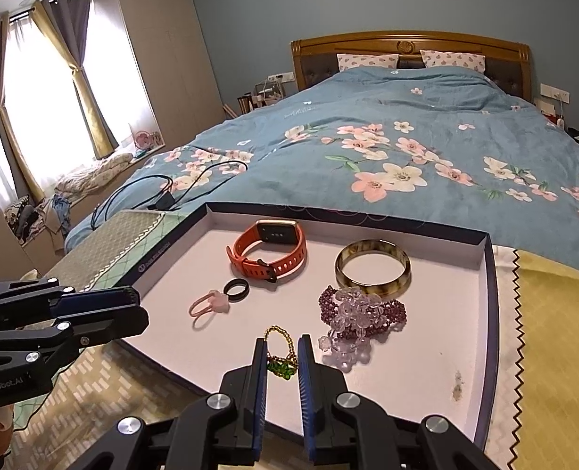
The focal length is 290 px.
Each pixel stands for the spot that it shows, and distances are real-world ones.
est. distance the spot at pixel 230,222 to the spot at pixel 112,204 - 74.8 cm
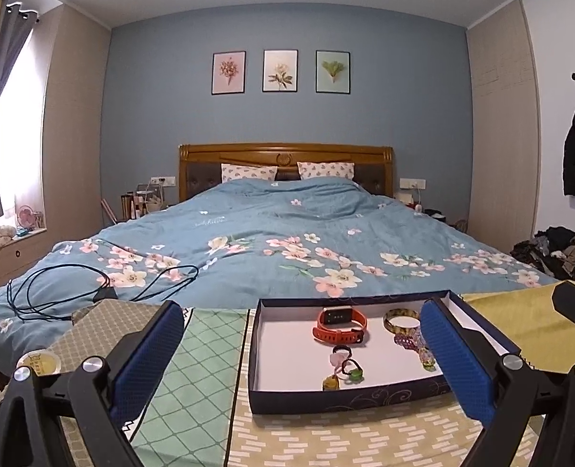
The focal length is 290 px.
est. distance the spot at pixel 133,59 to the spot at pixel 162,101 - 62.6 cm
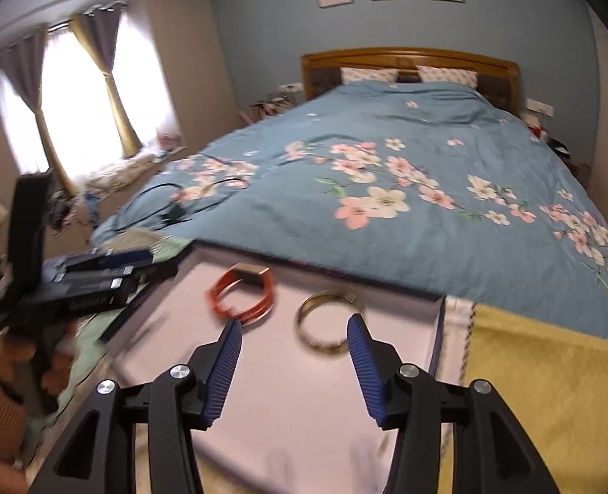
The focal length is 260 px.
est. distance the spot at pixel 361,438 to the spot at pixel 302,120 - 130.5 cm
